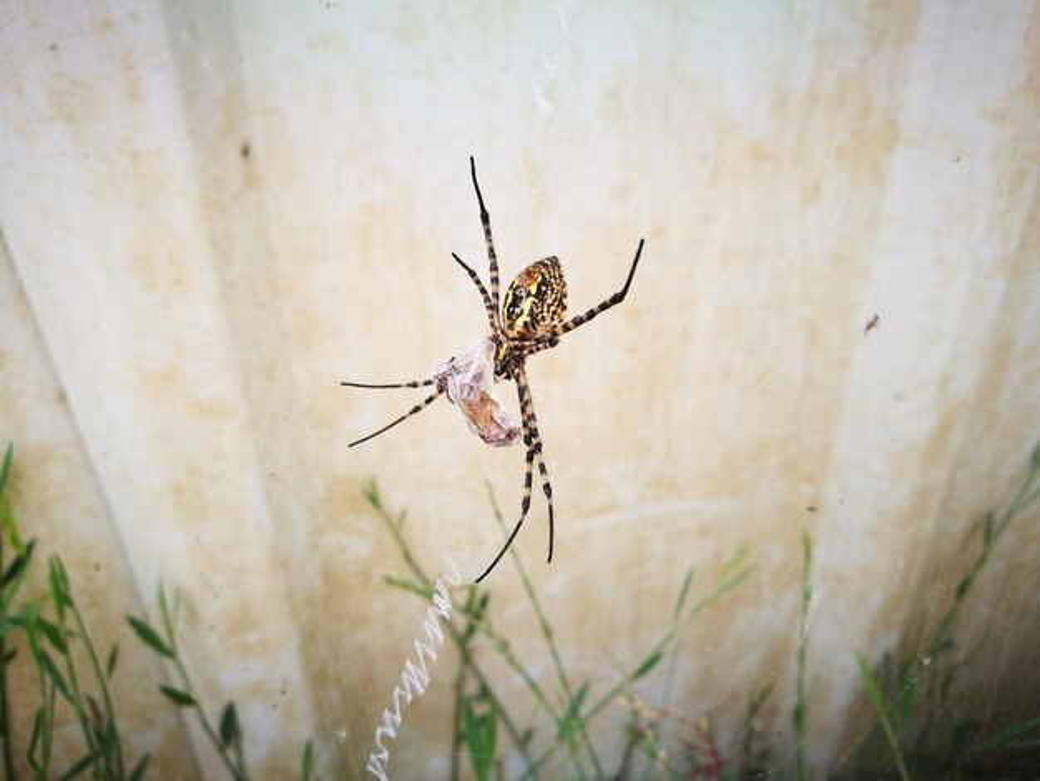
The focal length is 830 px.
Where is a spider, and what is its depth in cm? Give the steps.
Position in the image: (510, 356)
Edges: (470, 157), (477, 582)
Apparent span = √((477 − 470)² + (582 − 157)²) = 425 px
Physical span ≈ 6.8 cm
Distance = focal length × physical span / apparent span = 830 × 6.8 / 425 = 13.3 cm
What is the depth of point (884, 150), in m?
0.131
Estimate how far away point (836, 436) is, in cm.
15.7
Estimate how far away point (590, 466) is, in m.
0.158
